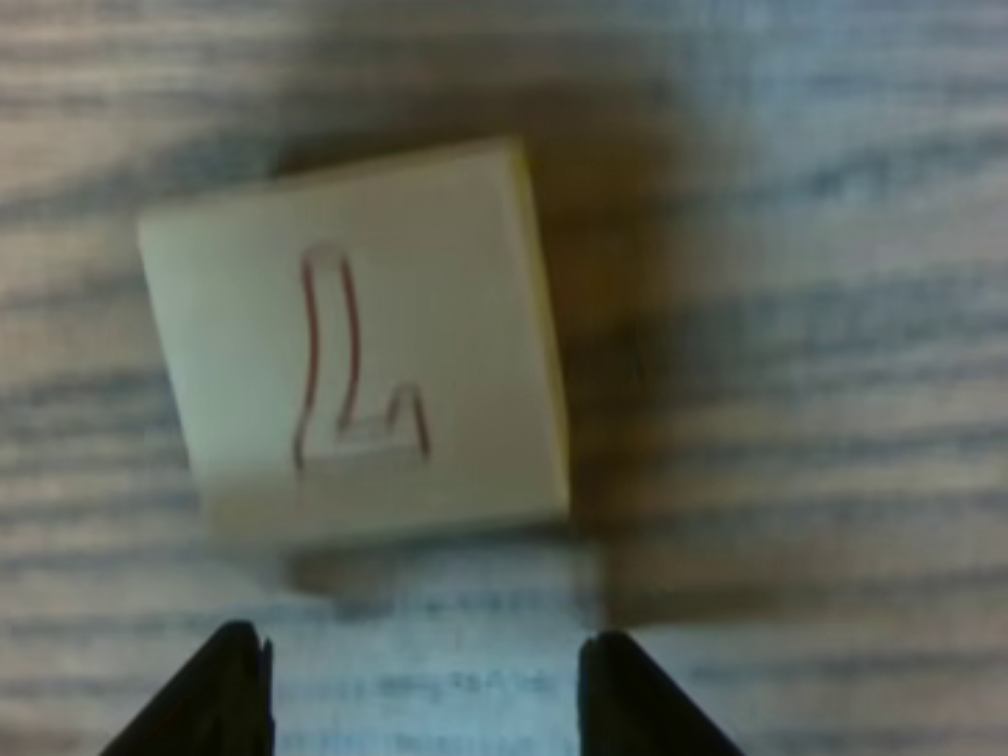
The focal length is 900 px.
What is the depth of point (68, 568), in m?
0.112
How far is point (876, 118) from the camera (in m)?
0.090
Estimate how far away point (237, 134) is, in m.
0.098
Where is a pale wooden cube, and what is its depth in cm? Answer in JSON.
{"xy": [348, 282], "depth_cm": 7.1}
